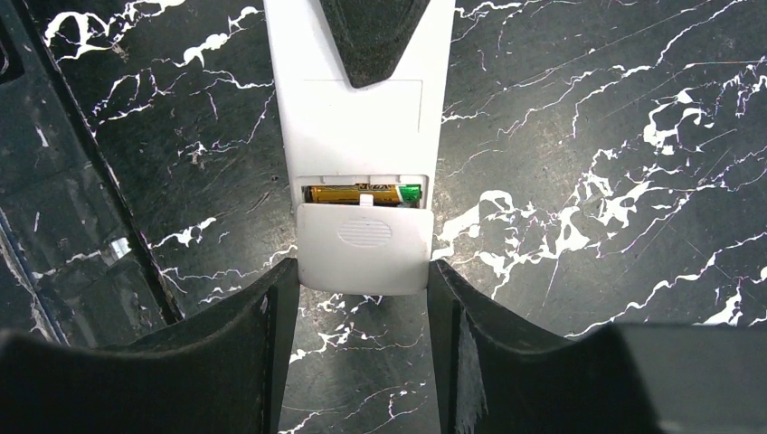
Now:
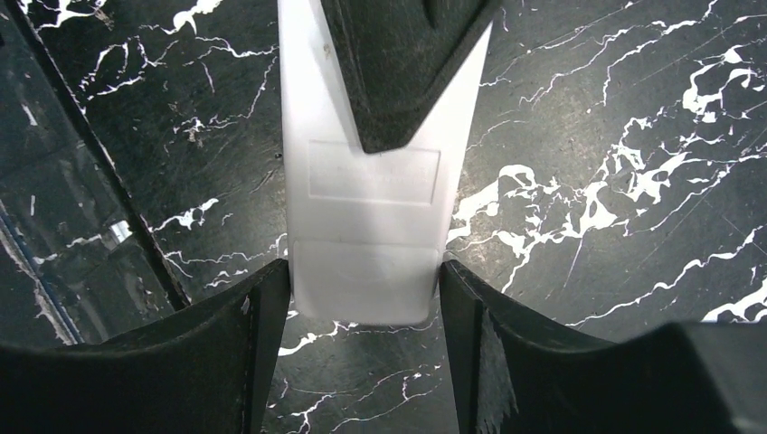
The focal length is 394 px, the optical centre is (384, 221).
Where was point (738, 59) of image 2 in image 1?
[689, 99]
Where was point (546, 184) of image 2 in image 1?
[523, 209]
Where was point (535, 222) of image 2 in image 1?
[513, 244]
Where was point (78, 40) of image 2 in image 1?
[94, 70]
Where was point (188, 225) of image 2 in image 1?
[186, 242]
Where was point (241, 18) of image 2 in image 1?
[246, 54]
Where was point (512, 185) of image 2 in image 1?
[492, 209]
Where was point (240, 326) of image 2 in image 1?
on the gripper
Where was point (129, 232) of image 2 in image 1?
[128, 249]
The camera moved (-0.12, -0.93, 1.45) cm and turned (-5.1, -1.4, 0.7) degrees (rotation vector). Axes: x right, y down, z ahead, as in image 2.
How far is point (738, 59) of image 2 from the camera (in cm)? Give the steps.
Same point in image 1: (689, 99)
Lens distortion: small
Without the rotation = (689, 99) rotated by (5.1, 1.4, -0.7) degrees = (713, 52)
Shift in x = 713 - 738 = -25 px
Pixels from centre = 713 - 384 = 329 px
Depth = (focal length * move right - pixels from centre * move ahead) / shift = (394 * (-0.12) - 329 * 1.45) / (-25) = (-47.28 - 477.05) / (-25) = -524.33 / (-25) = 21.0 cm
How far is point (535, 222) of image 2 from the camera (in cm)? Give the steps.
Same point in image 1: (513, 244)
Lens distortion: small
Without the rotation = (513, 244) rotated by (5.1, 1.4, -0.7) degrees = (524, 207)
Shift in y = 207 - 222 = -15 px
Pixels from centre = 207 - 221 = -14 px
Depth = (focal length * move down - pixels from centre * move ahead) / shift = (394 * (-0.93) - (-14) * 1.45) / (-15) = (-366.42 - (-20.3)) / (-15) = -346.12 / (-15) = 23.1 cm
